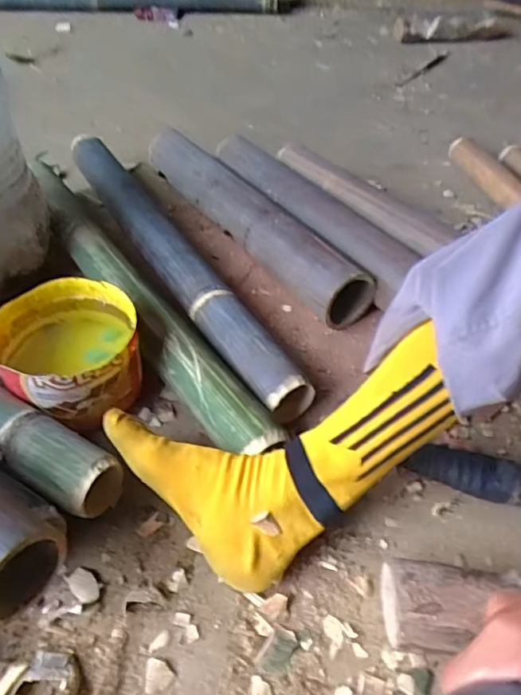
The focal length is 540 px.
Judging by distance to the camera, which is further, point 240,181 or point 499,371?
point 240,181

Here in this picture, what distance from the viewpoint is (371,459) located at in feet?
1.521

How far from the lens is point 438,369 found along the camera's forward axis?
17.38 inches

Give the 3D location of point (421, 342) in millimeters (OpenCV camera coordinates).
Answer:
(135, -4, 457)

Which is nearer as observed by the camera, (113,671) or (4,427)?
(113,671)

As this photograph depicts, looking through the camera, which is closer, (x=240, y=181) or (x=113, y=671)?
(x=113, y=671)

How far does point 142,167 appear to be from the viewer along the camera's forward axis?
1007mm

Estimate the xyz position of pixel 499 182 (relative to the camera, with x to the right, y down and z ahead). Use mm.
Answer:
(399, -275, 906)

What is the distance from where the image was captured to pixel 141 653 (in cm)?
44.8

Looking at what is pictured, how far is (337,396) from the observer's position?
2.055 ft

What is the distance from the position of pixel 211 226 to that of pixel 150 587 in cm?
55.1

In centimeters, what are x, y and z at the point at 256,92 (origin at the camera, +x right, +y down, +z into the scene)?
(-1.1, -62.4, 132.8)

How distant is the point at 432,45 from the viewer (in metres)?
1.511

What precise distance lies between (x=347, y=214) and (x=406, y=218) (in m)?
0.081

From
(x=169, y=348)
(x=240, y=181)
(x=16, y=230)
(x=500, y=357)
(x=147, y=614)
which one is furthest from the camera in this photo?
(x=240, y=181)

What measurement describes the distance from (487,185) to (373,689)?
0.794 metres

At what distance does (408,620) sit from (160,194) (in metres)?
0.801

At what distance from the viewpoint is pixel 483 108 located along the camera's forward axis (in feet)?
3.903

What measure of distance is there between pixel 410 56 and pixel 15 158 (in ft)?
3.654

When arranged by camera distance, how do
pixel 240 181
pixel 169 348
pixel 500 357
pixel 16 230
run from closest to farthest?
1. pixel 500 357
2. pixel 169 348
3. pixel 16 230
4. pixel 240 181

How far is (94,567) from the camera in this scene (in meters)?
0.494

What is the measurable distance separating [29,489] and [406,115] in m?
1.084

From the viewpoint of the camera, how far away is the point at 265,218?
73.9 centimetres
